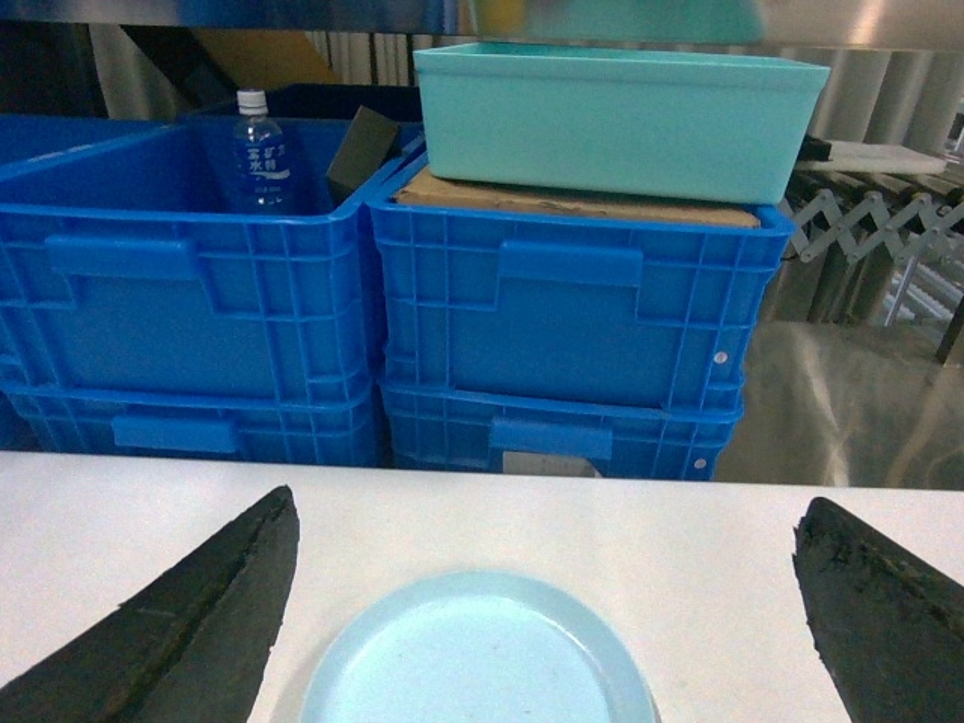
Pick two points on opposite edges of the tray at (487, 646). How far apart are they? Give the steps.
Physical size ≈ 17.2 cm
Opposite edges: (329, 646), (624, 646)
Apparent size = 624 - 329 = 295 px
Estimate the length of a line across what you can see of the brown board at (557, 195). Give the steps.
Physical size ≈ 27.1 cm
Opposite edges: (406, 184), (743, 209)
Apparent size = √((743 - 406)² + (209 - 184)²) = 338 px
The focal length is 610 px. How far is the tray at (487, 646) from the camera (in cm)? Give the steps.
Depth = focal length · physical size / apparent size = 610 · 17.2 / 295 = 35.6 cm
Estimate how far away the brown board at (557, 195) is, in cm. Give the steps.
Depth = focal length · physical size / apparent size = 610 · 27.1 / 338 = 48.9 cm
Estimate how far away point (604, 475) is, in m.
0.536
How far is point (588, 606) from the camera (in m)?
0.380
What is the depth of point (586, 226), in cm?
42.9
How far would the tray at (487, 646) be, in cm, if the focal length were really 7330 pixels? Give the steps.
Depth = focal length · physical size / apparent size = 7330 · 17.2 / 295 = 427.4 cm
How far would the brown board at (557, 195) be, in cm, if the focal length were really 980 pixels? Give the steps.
Depth = focal length · physical size / apparent size = 980 · 27.1 / 338 = 78.6 cm
